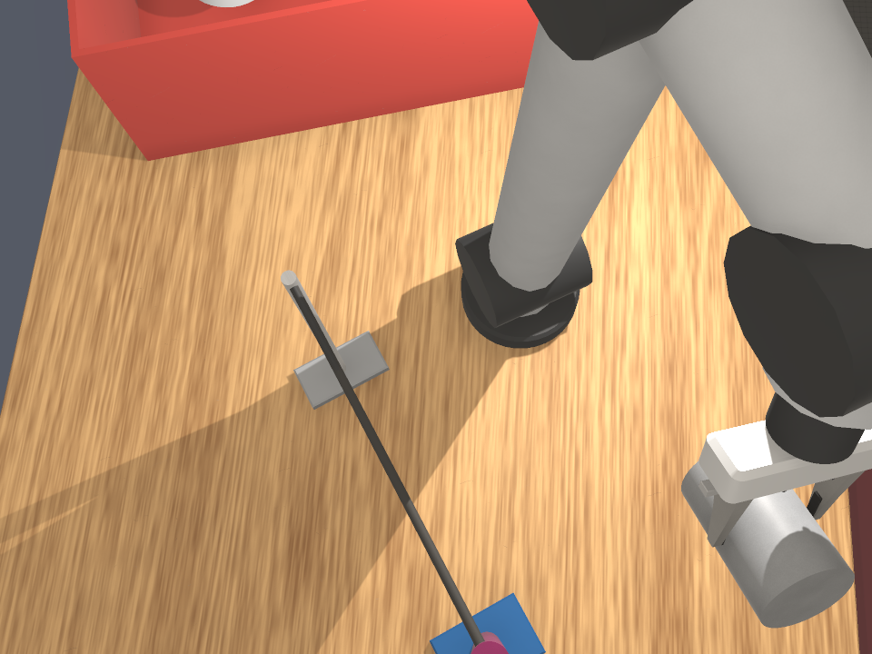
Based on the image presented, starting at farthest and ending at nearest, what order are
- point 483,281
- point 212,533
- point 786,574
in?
point 212,533 → point 483,281 → point 786,574

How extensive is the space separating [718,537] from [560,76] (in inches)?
12.13

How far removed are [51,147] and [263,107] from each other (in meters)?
0.771

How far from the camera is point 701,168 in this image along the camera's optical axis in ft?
3.546

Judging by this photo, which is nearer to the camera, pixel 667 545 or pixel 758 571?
pixel 758 571

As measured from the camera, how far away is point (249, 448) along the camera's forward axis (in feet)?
3.287

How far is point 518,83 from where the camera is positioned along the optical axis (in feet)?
3.662

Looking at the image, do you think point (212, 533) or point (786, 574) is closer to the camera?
point (786, 574)

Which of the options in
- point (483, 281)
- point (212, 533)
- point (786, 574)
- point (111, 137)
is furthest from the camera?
point (111, 137)

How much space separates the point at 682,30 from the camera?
0.367 meters

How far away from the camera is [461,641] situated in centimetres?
91.3

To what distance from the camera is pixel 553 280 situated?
35.81 inches

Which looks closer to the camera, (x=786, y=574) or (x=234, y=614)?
(x=786, y=574)

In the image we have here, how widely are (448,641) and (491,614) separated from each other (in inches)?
2.08

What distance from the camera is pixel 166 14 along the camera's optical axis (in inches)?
46.69

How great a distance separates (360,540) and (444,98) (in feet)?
1.806

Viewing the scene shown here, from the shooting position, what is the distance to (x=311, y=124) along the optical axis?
1.116 meters

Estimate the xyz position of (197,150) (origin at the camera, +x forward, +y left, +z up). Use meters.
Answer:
(1.121, 0.302, 0.224)

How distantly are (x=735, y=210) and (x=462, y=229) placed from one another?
1.074ft

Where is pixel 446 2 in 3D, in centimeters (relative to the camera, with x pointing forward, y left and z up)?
(94.4, -1.1, 34.6)

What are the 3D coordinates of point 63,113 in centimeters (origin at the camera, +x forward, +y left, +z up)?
(167.5, 70.6, 40.5)

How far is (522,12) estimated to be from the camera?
0.984 m

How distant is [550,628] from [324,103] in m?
0.658
